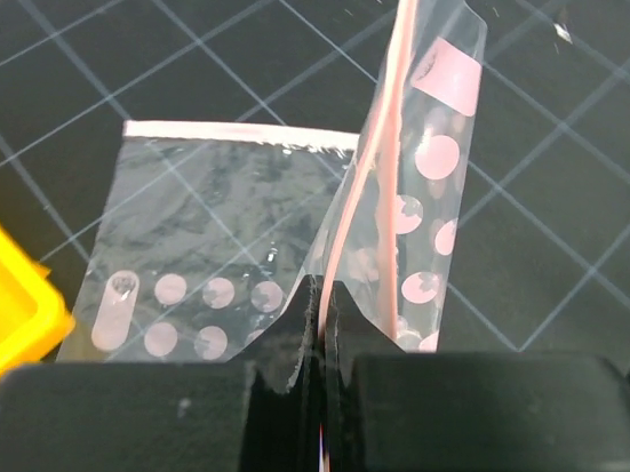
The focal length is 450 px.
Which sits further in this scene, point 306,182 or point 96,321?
point 306,182

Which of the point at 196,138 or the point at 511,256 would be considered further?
the point at 196,138

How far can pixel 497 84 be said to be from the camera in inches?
17.87

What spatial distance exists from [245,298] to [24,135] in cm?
26.9

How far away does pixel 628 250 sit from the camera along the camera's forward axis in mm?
385

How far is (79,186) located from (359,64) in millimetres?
296

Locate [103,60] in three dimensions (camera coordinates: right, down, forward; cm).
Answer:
(-21.7, -18.1, 46.6)

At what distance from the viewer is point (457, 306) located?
368mm

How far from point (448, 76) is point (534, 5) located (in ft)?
0.508

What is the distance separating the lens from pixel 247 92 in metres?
0.450

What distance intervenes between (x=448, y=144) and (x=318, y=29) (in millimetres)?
192

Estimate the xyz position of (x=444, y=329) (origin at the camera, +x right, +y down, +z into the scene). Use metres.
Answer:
(0.105, 0.076, 0.361)

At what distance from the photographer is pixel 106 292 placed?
0.373m

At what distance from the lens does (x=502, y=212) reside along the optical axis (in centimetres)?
40.0

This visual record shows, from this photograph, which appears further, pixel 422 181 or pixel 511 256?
pixel 422 181

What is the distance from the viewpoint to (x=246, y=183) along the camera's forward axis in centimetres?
41.1

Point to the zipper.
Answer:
(384, 108)

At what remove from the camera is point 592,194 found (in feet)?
1.332
